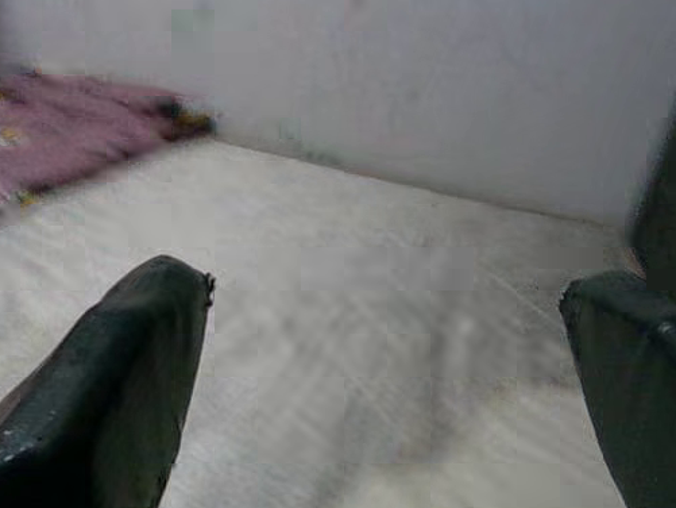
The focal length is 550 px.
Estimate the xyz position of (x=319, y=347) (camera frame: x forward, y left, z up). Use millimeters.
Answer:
(723, 25, -123)

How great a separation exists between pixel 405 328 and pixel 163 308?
0.72 metres

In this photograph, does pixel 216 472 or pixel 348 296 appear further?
pixel 348 296

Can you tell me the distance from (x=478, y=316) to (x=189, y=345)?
30.91 inches

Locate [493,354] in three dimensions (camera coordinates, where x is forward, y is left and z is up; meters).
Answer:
(0.759, -0.214, -0.139)

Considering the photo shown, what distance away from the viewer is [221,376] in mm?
652

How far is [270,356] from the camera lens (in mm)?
696

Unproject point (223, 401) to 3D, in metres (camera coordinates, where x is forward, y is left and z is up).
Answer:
(0.616, 0.128, -0.165)

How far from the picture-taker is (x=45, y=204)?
99.5 cm

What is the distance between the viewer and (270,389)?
2.104 ft

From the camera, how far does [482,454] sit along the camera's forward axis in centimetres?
40.3

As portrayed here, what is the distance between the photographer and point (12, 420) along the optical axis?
0.191ft

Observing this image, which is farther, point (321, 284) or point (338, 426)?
point (321, 284)

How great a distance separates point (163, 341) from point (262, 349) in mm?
639

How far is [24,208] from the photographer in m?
0.97

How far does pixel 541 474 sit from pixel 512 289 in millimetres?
572

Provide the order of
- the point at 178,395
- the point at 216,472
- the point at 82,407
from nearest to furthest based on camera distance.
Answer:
1. the point at 82,407
2. the point at 178,395
3. the point at 216,472

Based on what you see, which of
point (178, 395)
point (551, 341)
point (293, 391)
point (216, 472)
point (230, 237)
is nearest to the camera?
point (178, 395)

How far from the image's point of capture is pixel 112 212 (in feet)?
3.26

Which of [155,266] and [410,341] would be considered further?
[410,341]

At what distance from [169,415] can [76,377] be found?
0.079 feet

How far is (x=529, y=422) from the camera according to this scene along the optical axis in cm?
44.5

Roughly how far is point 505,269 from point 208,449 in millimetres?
625
